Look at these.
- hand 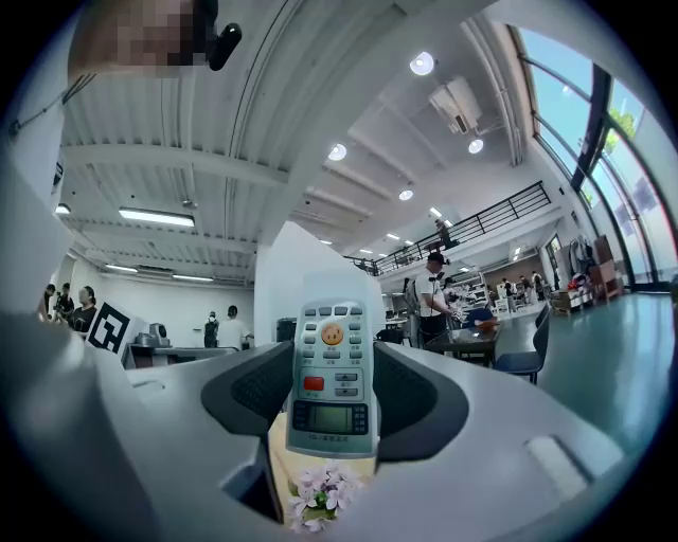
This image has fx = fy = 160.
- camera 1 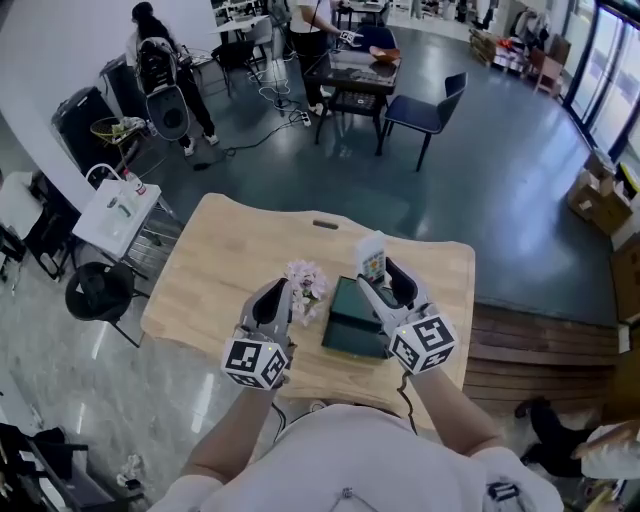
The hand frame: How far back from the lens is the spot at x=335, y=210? 7.31 m
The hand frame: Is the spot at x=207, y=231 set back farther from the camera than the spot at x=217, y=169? yes
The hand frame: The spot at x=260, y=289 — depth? 2.55 m
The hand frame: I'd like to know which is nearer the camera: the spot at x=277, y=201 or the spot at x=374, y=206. the spot at x=277, y=201
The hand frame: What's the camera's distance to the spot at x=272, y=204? 1.89 m
